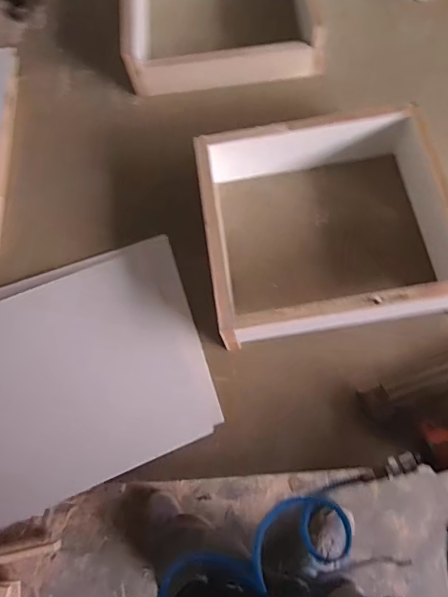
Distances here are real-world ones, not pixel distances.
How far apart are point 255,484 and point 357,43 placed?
3.742 feet

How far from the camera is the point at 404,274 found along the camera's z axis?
660 mm

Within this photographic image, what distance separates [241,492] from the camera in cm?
132.3

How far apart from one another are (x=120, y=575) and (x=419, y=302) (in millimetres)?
1148

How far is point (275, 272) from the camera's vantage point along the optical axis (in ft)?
2.267

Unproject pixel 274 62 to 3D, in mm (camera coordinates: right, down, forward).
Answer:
(88, -413, 768)

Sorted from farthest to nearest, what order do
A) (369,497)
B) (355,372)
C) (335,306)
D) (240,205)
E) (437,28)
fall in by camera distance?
1. (369,497)
2. (437,28)
3. (240,205)
4. (355,372)
5. (335,306)

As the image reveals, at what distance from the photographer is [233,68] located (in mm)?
780

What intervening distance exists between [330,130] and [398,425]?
420 mm

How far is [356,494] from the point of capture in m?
1.263

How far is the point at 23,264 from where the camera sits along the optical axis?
30.69 inches

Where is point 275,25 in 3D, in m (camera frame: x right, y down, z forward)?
(0.103, -0.540, 0.867)

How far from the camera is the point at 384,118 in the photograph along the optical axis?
0.654m

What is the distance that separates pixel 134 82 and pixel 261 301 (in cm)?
45.9

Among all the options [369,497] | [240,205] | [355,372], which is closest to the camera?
[355,372]

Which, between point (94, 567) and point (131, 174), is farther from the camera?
point (94, 567)

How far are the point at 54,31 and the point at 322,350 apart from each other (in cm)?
80.1

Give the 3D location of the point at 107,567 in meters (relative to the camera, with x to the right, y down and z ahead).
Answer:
(-0.311, 0.720, 1.289)

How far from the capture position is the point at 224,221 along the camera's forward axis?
70.4 centimetres

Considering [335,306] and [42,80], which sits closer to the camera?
[335,306]

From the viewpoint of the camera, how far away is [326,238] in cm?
70.2

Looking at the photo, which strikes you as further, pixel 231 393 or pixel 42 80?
pixel 42 80

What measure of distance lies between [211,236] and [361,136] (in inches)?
11.13
